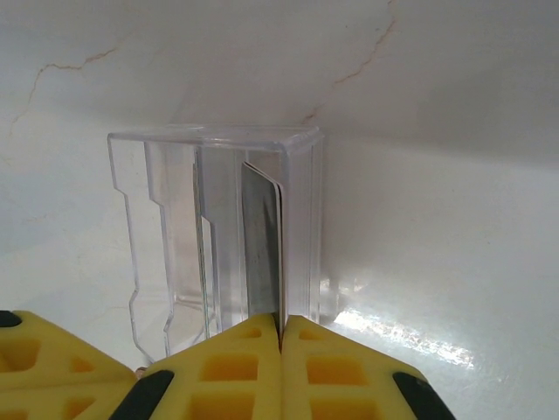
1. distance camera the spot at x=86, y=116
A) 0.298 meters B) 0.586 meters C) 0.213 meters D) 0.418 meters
C
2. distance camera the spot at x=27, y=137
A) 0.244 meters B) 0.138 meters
A
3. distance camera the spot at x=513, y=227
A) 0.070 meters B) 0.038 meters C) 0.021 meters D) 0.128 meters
D
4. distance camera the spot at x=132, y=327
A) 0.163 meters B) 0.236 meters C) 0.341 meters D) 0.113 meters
B
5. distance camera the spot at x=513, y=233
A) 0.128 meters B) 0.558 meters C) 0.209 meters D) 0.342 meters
A
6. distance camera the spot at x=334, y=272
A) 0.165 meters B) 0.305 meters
A
